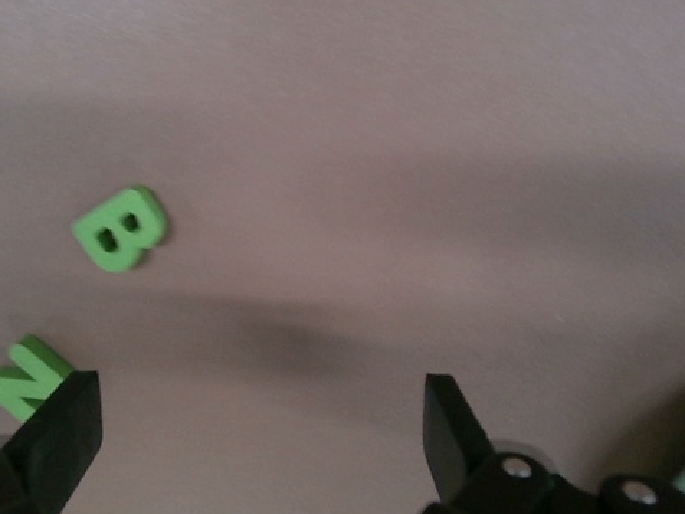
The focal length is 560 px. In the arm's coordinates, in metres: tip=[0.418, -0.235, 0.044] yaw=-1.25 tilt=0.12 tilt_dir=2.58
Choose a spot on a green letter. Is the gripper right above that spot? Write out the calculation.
Green letter: at (124, 225)
Where the gripper would land: (283, 331)
Gap right in the picture ≈ -0.057 m
Gap up in the picture ≈ 0.044 m
Picture right, in the arm's axes = (cos(yaw), sin(yaw)) = (cos(-1.25), sin(-1.25)) = (0.315, -0.949)
Picture up, in the arm's axes = (-sin(yaw), cos(yaw)) = (0.949, 0.315)
Move = gap right * picture right + gap up * picture up = -0.057 * (0.315, -0.949) + 0.044 * (0.949, 0.315) = (0.024, 0.068) m
Goal = tip + move = (0.418, -0.235) + (0.024, 0.068) = (0.442, -0.167) m
Length of the move = sqrt(0.024^2 + 0.068^2) = 0.072 m
Lined up (within 0.02 m)? 0.072 >= 0.02, so no
